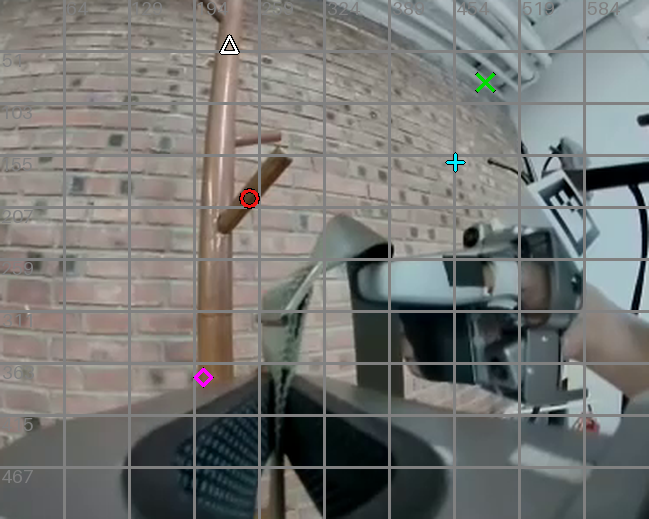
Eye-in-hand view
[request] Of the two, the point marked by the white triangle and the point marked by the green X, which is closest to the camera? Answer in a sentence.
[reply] The nearer one is the point marked by the white triangle.
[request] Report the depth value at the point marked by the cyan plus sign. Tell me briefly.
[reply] About 1056 millimetres.
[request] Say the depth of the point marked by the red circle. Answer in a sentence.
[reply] It's 206 millimetres away.
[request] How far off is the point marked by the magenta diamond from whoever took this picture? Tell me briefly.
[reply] 199 millimetres or so.
